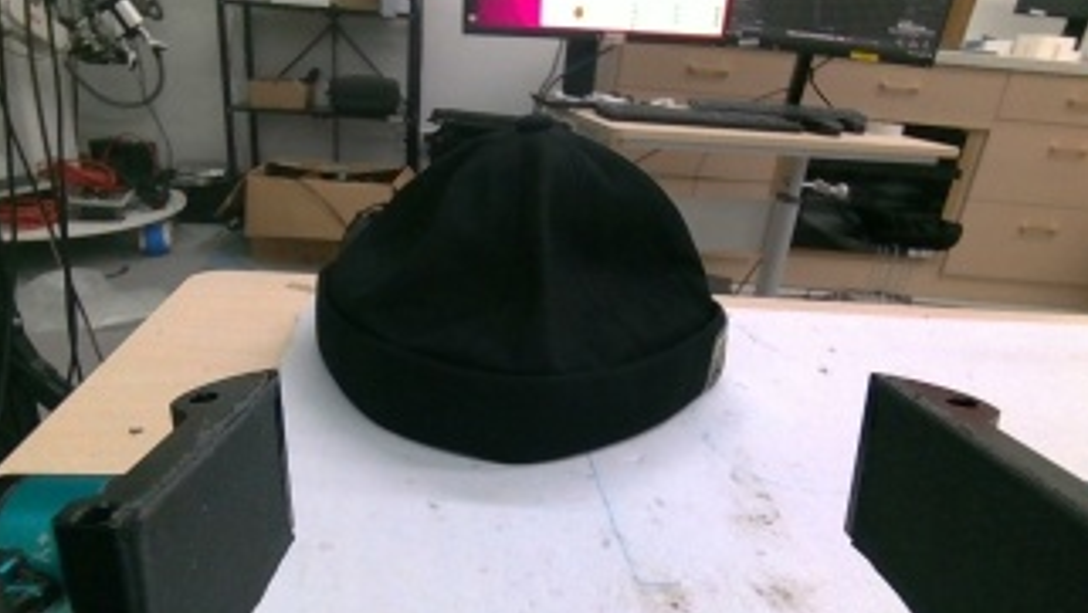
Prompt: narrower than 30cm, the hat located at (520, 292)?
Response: yes

